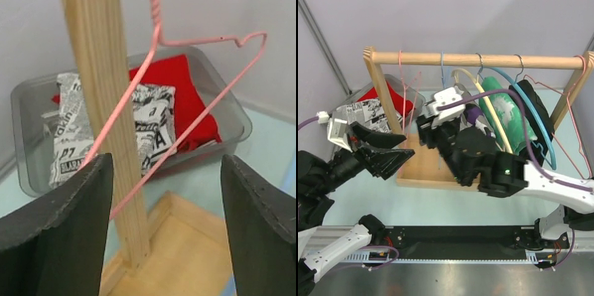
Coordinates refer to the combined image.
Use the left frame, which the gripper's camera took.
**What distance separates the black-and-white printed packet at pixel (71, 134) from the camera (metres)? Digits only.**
0.704

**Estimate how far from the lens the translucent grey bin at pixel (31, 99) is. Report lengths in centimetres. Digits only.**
82.7

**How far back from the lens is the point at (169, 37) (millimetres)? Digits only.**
888

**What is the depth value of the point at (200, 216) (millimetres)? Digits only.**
650

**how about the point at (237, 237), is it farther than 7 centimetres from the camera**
yes

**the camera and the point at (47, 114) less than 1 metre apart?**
yes

